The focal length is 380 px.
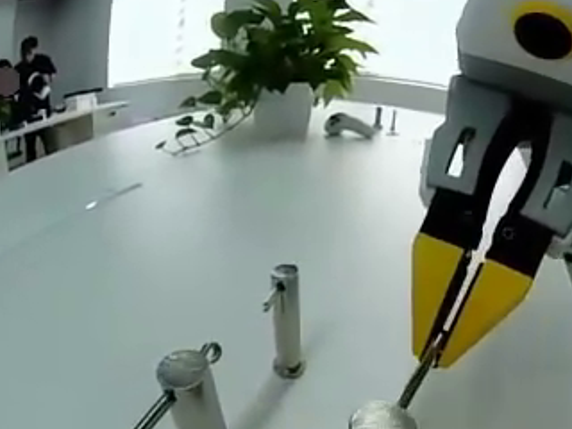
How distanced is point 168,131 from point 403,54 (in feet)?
5.89

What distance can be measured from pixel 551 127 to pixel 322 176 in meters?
0.43

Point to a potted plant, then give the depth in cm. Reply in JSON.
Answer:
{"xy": [281, 36], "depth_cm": 78.1}

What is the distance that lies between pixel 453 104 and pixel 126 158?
0.72m

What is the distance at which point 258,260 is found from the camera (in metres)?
0.32

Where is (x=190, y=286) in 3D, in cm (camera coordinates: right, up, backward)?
(-7.5, -5.3, -28.3)

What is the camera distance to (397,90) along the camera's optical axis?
7.451 feet

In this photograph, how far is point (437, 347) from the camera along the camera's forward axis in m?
0.13

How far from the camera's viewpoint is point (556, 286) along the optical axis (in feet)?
0.90

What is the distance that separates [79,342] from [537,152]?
0.29 metres

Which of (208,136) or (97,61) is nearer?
(208,136)

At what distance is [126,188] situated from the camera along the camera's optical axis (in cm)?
53.9

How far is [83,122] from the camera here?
9.453 ft

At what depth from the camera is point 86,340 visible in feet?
0.73

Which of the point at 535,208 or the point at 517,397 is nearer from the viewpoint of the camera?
the point at 535,208

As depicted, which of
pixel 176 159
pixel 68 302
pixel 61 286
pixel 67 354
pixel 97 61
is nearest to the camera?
pixel 67 354

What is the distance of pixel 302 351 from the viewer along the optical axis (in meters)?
0.21

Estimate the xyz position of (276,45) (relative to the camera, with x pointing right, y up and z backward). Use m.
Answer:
(-0.037, 0.370, -0.770)
